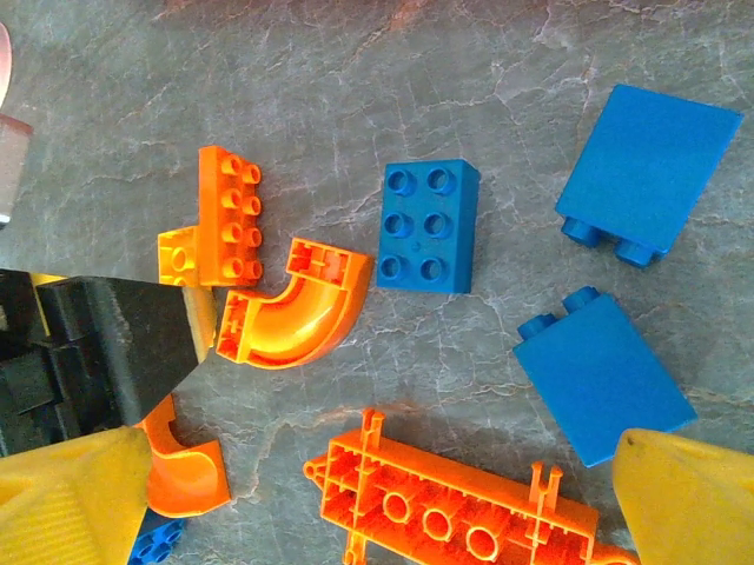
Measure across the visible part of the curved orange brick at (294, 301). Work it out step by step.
Real size: about 6.1 cm
Edge pixels: (278, 368), (310, 242)
Apparent size = sqrt((310 - 278)^2 + (368 - 242)^2) = 130 px
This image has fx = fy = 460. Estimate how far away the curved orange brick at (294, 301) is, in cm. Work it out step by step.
Distance = focal length * real size / apparent size = 460 * 6.1 / 130 = 21.6 cm
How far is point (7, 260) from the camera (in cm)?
37.4
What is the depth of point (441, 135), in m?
0.19
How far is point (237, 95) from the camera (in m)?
0.25
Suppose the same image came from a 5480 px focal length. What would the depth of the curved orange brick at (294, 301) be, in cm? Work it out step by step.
Distance = focal length * real size / apparent size = 5480 * 6.1 / 130 = 257.1 cm
